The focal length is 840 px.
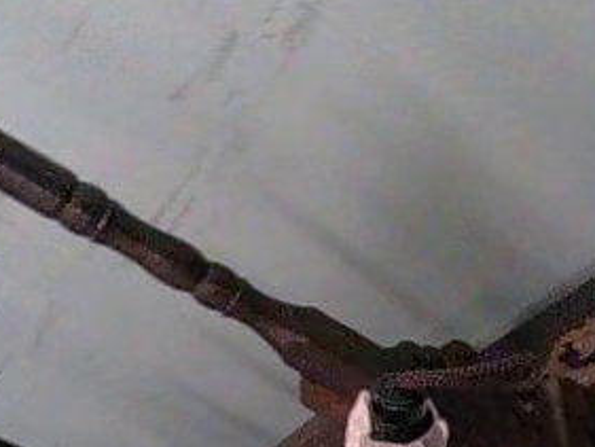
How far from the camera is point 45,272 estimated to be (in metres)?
0.406

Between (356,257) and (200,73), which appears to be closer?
(200,73)

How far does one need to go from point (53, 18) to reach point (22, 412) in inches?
10.52

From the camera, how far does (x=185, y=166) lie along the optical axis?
1.156 ft

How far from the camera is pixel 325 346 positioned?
0.772 feet

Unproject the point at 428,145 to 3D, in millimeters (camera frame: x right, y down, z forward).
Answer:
(52, -30, 330)

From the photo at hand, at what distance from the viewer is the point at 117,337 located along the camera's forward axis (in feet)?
1.419

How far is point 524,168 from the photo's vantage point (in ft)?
1.089

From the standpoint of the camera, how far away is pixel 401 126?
0.326 m

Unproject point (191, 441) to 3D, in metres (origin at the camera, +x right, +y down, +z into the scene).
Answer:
(-0.063, 0.131, 0.493)

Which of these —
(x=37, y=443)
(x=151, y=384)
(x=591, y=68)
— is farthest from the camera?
(x=37, y=443)

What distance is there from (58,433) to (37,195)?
329 mm

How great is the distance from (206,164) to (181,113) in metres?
0.026

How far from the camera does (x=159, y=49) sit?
0.317 meters

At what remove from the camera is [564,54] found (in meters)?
0.298

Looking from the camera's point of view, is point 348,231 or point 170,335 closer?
point 348,231

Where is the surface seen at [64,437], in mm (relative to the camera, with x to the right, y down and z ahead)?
(-142, 131, 504)

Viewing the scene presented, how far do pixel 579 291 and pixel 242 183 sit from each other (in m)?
0.154

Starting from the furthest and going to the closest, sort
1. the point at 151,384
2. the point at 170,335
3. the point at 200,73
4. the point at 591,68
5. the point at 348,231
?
the point at 151,384
the point at 170,335
the point at 348,231
the point at 200,73
the point at 591,68

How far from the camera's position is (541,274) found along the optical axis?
37.0 cm

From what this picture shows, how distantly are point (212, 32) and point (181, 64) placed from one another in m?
0.019

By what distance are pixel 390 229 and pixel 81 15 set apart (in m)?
0.149
